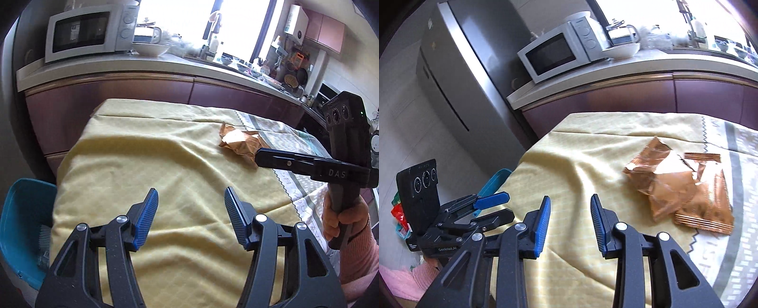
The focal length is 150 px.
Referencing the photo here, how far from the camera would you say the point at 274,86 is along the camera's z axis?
106.2 cm

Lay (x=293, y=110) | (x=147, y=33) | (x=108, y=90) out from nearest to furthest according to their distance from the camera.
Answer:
(x=108, y=90)
(x=147, y=33)
(x=293, y=110)

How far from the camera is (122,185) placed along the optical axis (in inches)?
6.50

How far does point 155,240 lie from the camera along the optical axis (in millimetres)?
126

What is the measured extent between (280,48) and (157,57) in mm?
1508

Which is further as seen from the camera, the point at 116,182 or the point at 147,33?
the point at 147,33

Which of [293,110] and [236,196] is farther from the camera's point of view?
[293,110]

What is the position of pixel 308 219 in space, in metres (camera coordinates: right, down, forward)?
(0.225, 0.127, 0.190)

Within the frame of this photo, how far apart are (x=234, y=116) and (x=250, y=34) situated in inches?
60.01

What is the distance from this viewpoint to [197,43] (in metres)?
0.869

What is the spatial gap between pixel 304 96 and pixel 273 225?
7.049 feet

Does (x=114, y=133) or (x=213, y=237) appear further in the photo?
(x=114, y=133)

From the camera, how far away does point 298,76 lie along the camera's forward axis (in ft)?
4.615

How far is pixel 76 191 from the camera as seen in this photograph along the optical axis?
134 mm

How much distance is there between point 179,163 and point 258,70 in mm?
1632

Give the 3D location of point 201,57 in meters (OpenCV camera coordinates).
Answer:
(0.081, -0.745, 0.962)

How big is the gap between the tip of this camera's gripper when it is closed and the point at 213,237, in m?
0.064

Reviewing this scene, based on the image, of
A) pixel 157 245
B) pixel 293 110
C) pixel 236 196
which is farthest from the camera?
pixel 293 110

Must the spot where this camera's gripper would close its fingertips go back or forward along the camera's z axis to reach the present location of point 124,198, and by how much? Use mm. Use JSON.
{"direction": "forward", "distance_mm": 22}

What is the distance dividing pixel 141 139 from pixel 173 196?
0.102m

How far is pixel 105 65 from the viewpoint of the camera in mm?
358

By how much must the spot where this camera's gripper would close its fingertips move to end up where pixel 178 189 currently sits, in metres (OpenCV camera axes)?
(-0.015, 0.012, 0.054)

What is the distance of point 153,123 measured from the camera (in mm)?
279

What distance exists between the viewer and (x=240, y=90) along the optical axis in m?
0.725

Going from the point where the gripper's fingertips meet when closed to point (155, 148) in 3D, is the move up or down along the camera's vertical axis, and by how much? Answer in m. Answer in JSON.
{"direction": "up", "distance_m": 0.043}

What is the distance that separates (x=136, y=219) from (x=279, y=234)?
0.082m

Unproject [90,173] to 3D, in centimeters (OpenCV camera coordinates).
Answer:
(-13.4, 2.6, 16.0)
